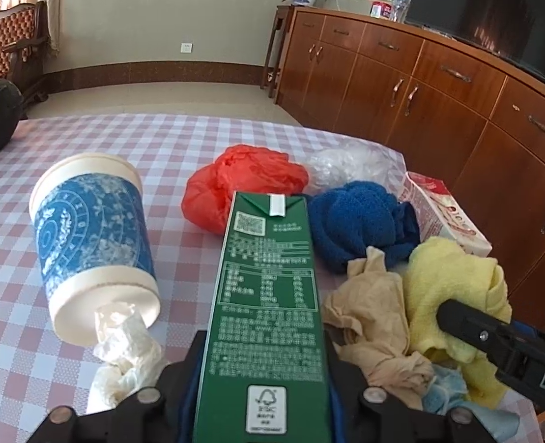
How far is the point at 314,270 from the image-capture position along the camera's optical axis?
0.12 metres

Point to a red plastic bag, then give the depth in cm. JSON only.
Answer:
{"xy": [238, 183], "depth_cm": 18.3}

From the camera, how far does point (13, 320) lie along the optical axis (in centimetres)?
11.9

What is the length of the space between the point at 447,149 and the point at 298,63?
1.25m

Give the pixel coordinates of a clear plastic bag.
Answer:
(346, 162)

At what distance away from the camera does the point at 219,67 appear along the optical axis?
2.30m

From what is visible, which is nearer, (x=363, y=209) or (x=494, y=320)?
(x=494, y=320)

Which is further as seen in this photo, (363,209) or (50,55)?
(50,55)

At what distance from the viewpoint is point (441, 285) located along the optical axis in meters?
0.15

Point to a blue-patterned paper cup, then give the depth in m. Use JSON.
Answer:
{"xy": [97, 242], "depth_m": 0.110}

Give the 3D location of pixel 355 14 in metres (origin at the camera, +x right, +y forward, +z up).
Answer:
(0.420, 1.207, 1.057)

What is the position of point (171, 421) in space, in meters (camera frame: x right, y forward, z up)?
(-0.026, 0.061, -0.051)

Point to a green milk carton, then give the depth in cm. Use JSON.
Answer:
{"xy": [269, 319], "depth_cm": 9.5}

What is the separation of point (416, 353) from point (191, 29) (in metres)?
2.59

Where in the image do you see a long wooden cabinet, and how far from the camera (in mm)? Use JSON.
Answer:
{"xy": [439, 90], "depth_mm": 889}

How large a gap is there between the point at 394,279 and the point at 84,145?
33.5 cm

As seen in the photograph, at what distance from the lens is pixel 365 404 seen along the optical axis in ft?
0.22

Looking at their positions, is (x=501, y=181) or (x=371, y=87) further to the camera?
(x=371, y=87)

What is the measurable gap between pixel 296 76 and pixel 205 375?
2012 mm

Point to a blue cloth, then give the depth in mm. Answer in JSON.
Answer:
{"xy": [358, 222], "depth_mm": 193}

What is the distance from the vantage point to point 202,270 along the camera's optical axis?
18.1 cm

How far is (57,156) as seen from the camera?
26.4 cm

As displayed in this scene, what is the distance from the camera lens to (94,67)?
1.89 meters
